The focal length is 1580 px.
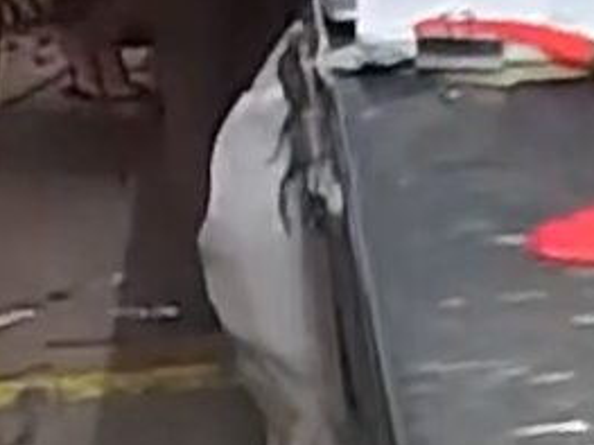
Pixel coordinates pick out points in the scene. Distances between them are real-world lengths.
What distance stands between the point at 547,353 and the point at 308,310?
25.06 inches

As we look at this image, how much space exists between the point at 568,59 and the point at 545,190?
0.158 meters

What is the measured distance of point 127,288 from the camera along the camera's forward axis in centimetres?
284.8

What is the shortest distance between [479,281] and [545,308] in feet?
0.108

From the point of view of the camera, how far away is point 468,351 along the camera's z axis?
24.48 inches

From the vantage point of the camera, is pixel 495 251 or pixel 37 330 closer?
pixel 495 251

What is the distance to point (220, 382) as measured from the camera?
2398 mm

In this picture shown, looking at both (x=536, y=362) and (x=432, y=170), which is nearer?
(x=536, y=362)

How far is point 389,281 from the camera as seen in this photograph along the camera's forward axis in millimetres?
672

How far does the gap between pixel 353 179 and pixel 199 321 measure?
1836mm

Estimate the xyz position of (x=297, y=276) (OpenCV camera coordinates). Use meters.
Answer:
(0.000, 0.043, 1.253)

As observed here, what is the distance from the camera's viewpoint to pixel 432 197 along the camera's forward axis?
769mm

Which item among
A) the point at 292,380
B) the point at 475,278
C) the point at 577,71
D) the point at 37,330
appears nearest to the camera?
the point at 475,278

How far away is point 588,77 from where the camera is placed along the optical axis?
895mm

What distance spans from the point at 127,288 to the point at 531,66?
1.987m

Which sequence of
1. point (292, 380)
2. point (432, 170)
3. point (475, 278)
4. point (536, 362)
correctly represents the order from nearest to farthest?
point (536, 362)
point (475, 278)
point (432, 170)
point (292, 380)

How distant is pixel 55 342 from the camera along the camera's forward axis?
2626 mm

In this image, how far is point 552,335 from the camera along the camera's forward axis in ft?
2.076

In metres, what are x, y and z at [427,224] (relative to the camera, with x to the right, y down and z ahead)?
(0.061, 0.001, 0.743)

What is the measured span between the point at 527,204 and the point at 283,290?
53.2 cm

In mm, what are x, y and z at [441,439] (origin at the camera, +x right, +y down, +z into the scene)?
(52, 78, 573)

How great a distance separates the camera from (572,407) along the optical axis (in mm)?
579

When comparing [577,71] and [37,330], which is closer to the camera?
[577,71]
